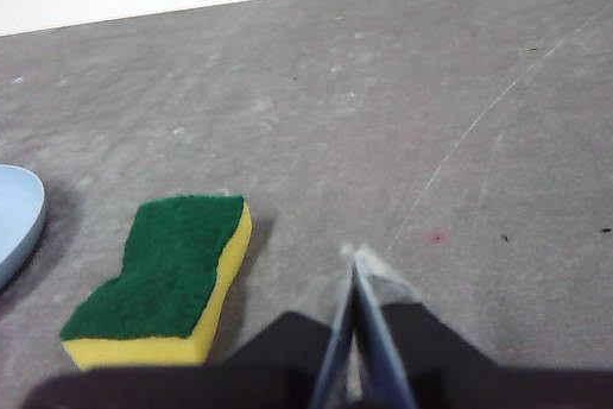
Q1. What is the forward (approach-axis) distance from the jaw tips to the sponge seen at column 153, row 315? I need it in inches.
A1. About 4 in

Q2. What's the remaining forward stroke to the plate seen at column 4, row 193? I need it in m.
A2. About 0.25 m

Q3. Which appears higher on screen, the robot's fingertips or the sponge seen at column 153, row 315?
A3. The robot's fingertips

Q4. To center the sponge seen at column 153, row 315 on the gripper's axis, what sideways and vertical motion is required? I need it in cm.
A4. 9 cm left and 9 cm down

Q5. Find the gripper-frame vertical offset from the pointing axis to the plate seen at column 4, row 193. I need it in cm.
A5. 10 cm down

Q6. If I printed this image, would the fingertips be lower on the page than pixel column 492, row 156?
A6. Yes

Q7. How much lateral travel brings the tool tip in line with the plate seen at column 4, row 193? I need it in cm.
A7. 26 cm left

